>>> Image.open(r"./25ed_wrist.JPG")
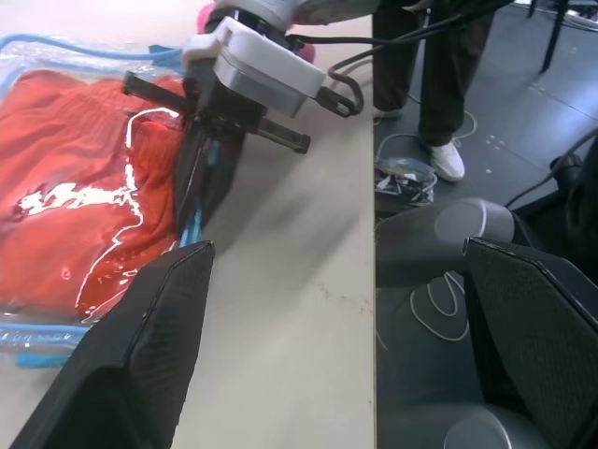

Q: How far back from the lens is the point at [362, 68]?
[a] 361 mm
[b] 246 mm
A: [a] 361 mm
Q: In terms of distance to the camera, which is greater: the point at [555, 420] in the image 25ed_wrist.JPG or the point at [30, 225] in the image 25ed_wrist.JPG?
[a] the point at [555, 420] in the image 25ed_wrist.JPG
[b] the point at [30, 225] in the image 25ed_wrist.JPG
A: [b] the point at [30, 225] in the image 25ed_wrist.JPG
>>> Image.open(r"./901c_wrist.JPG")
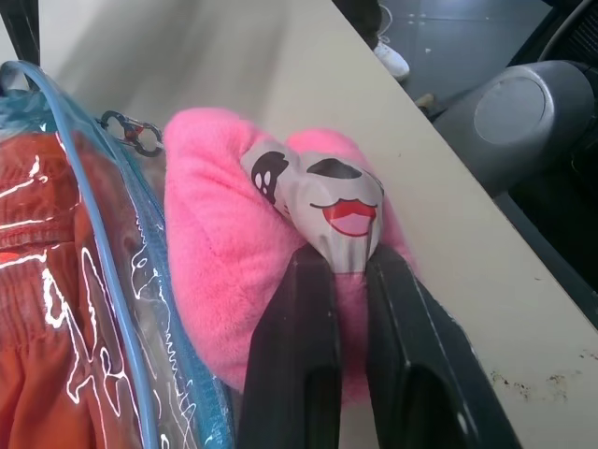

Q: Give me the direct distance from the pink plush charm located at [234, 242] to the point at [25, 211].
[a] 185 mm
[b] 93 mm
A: [b] 93 mm
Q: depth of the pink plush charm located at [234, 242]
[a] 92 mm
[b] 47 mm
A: [a] 92 mm
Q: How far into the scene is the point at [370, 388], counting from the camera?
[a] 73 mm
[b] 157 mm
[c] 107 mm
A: [a] 73 mm
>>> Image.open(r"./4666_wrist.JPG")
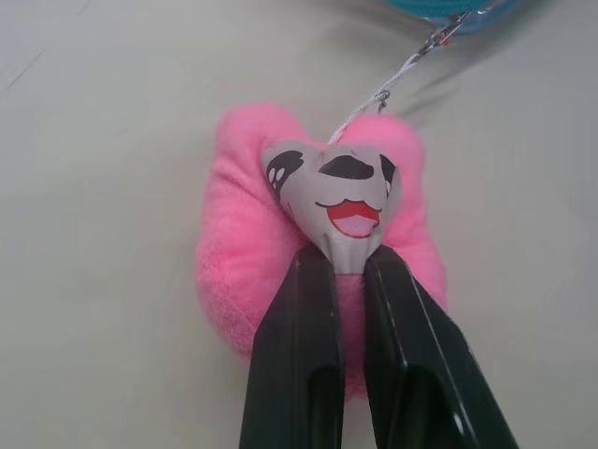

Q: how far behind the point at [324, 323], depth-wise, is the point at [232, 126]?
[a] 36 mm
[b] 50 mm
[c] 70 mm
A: [b] 50 mm
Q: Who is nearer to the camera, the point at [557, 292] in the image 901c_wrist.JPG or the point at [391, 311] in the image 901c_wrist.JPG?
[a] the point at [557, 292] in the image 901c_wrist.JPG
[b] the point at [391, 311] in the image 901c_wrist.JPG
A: [b] the point at [391, 311] in the image 901c_wrist.JPG
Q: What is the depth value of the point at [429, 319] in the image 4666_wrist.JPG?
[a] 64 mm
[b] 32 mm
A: [a] 64 mm
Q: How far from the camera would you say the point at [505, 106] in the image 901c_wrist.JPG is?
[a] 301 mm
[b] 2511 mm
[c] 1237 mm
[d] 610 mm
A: [a] 301 mm
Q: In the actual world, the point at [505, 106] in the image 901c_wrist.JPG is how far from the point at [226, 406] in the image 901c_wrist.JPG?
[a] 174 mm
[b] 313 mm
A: [b] 313 mm
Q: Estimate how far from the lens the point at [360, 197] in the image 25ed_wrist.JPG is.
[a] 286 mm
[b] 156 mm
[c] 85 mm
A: [a] 286 mm
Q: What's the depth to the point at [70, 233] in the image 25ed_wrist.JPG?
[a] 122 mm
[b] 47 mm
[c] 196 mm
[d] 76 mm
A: [c] 196 mm
